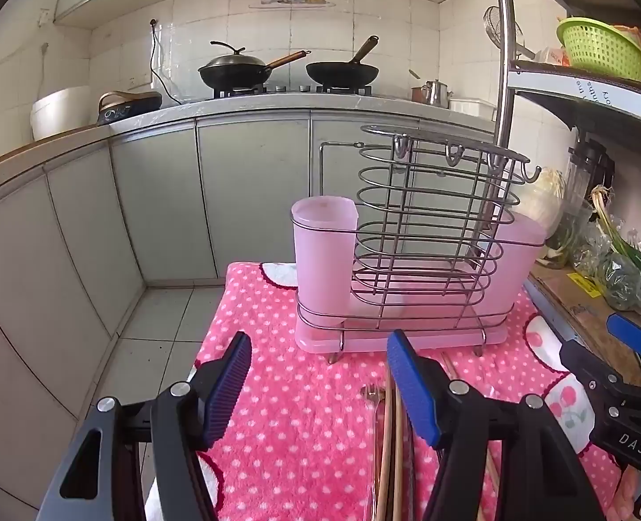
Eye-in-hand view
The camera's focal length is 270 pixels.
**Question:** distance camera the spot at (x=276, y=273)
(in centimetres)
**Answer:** Depth: 42 centimetres.

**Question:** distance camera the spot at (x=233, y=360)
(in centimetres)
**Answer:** Depth: 9 centimetres.

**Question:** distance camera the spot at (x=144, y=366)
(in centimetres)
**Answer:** Depth: 76 centimetres.

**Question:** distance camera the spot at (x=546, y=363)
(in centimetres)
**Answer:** Depth: 26 centimetres.

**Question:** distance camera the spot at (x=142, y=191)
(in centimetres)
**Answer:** Depth: 86 centimetres.

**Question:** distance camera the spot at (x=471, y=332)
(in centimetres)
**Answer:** Depth: 28 centimetres.

